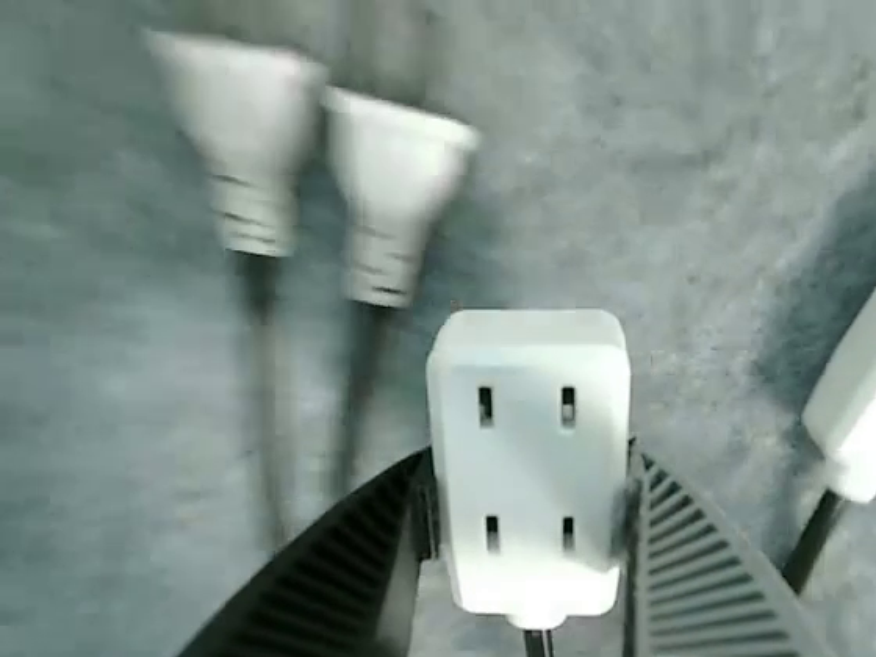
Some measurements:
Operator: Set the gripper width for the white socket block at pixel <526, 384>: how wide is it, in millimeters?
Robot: My estimate is 33 millimeters.
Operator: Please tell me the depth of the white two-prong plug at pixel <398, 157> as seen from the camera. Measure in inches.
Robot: Approximately 6.7 inches.
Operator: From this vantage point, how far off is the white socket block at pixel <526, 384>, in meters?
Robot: 0.115 meters or so.
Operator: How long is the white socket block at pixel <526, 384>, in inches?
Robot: close to 2.4 inches
